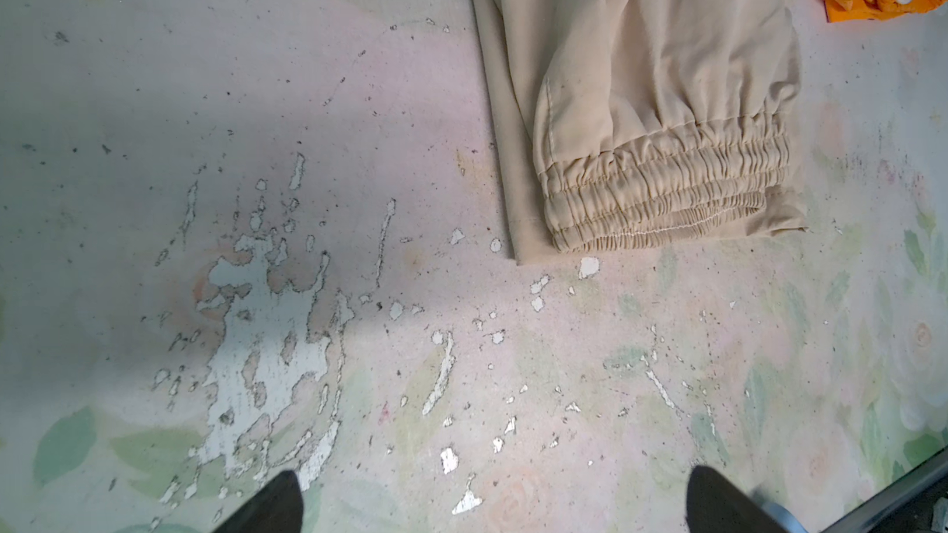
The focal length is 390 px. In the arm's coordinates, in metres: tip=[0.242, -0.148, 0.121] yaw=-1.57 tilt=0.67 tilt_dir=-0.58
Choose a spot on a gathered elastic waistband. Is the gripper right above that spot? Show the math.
Gathered elastic waistband: pixel (668, 191)
Going straight down, the gripper lands at: (399, 384)
Offset right in the image ≈ 0.129 m
Offset up in the image ≈ 0.092 m
Image right, in the arm's axes = (cos(yaw), sin(yaw)) = (cos(-1.57), sin(-1.57)) = (0.001, -1.000)
Image up, in the arm's axes = (-sin(yaw), cos(yaw)) = (1.000, 0.001)
Move = offset right × image right + offset up × image up = 0.129 × (0.001, -1.000) + 0.092 × (1.000, 0.001) = (0.092, -0.129) m
Target = tip + move = (0.242, -0.148) + (0.092, -0.129) = (0.334, -0.277) m
Distance to move = √(0.092² + (-0.129)²) = 0.158 m
Lined up (within 0.02 m)? 0.158 ≥ 0.02, so no
